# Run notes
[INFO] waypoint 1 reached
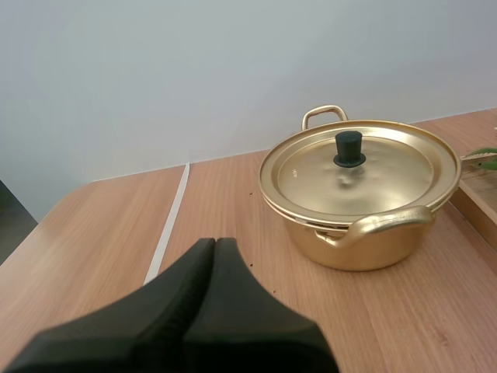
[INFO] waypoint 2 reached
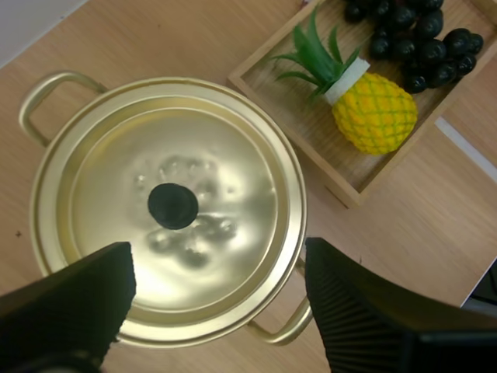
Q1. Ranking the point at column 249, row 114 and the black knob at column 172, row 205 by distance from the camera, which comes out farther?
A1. the point at column 249, row 114

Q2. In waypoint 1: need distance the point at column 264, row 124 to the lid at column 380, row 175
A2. 255 mm

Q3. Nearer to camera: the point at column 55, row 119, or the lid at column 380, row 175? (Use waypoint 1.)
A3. the lid at column 380, row 175

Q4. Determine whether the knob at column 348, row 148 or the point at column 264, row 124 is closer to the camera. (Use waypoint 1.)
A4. the knob at column 348, row 148

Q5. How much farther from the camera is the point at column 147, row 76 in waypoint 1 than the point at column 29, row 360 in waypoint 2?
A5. 364 mm

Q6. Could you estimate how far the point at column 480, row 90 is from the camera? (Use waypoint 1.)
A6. 440 mm

